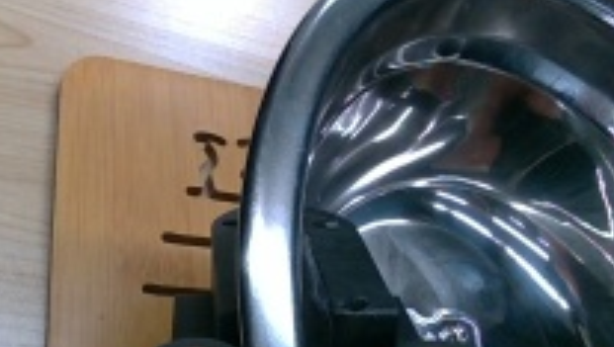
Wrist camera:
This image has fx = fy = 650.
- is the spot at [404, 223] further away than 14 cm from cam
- Yes.
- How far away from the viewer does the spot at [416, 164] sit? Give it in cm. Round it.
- I'd estimate 18 cm.
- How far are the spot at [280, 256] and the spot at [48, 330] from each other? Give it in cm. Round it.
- 9 cm
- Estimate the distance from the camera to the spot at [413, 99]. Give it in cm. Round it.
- I'd say 17 cm.
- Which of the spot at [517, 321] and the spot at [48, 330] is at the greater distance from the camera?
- Probably the spot at [517, 321].
